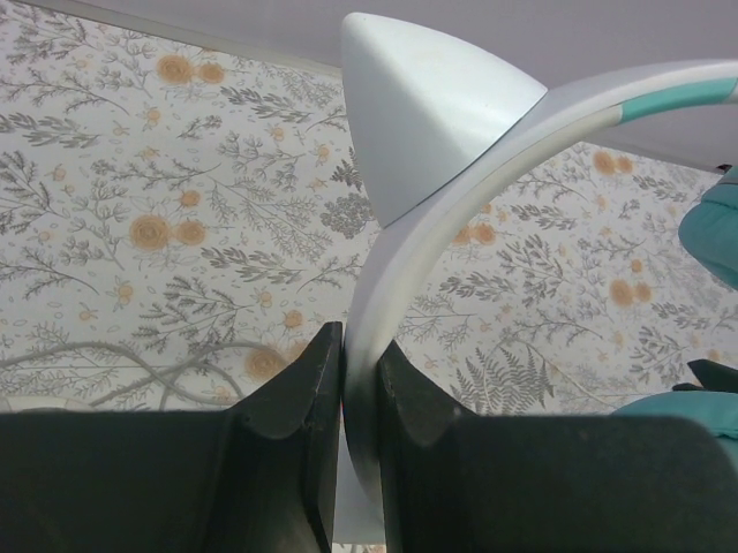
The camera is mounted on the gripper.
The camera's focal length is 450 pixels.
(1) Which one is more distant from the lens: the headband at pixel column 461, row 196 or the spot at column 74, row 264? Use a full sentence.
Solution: For the headband at pixel column 461, row 196 versus the spot at column 74, row 264, the deeper object is the spot at column 74, row 264.
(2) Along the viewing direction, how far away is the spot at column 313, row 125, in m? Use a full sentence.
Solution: Relative to the camera, the spot at column 313, row 125 sits at a depth of 0.557m.
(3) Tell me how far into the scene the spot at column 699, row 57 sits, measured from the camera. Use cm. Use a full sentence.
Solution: From the lens, the spot at column 699, row 57 is about 55.7cm away.
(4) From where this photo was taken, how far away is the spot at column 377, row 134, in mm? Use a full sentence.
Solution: From where the picture was taken, the spot at column 377, row 134 is about 112mm away.
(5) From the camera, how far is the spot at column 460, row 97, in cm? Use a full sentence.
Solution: The depth of the spot at column 460, row 97 is 10.0cm.
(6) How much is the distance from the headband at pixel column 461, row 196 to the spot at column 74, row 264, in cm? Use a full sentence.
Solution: The distance of the headband at pixel column 461, row 196 from the spot at column 74, row 264 is about 46.0cm.
